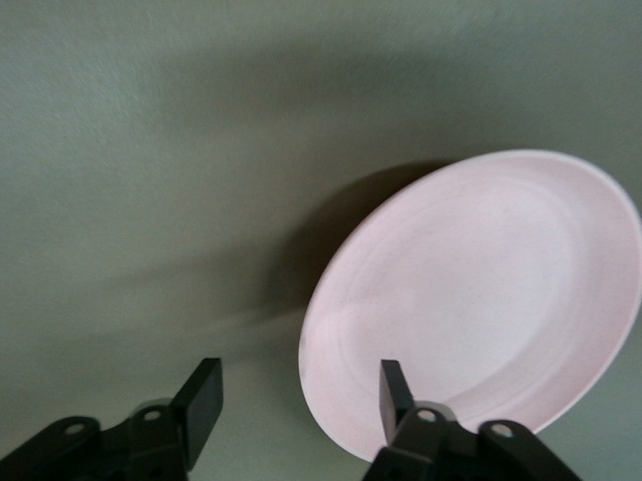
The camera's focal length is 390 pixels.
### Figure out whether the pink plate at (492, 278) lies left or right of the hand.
right

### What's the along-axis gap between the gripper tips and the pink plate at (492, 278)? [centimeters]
around 5.5 cm

